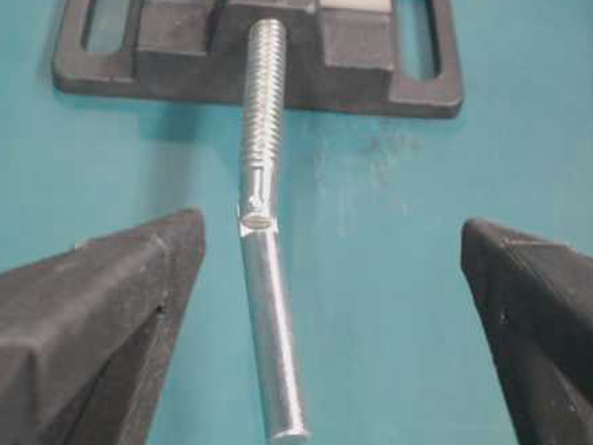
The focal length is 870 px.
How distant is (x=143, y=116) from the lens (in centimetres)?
34.0

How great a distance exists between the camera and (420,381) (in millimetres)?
289

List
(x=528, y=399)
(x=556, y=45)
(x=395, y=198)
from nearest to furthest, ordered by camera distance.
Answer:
(x=528, y=399), (x=395, y=198), (x=556, y=45)

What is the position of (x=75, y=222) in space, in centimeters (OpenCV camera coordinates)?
(-7.8, 0.0, 31.0)

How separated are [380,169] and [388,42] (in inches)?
1.99

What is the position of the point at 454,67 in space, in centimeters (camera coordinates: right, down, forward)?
(6.7, -6.6, 36.2)

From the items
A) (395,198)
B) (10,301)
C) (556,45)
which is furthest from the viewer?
(556,45)

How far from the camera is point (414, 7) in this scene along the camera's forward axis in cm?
39.3

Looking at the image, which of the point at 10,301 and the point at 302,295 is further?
the point at 302,295

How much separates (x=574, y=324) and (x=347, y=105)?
0.24 metres

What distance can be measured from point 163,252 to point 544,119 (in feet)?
0.86

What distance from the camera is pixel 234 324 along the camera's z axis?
29.4 centimetres

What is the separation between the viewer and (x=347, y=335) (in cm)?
29.6

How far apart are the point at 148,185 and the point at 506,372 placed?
0.671ft

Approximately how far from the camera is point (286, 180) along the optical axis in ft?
1.08

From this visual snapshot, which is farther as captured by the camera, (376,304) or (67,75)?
(67,75)

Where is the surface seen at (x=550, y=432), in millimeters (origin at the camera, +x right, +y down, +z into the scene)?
(38, 31, 129)

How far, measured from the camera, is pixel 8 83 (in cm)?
34.3

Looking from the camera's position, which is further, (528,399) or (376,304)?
(376,304)

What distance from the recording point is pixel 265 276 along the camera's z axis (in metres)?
0.24

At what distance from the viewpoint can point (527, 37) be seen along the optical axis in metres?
0.39

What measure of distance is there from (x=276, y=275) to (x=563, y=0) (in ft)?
0.79

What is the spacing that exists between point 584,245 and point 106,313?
0.831ft
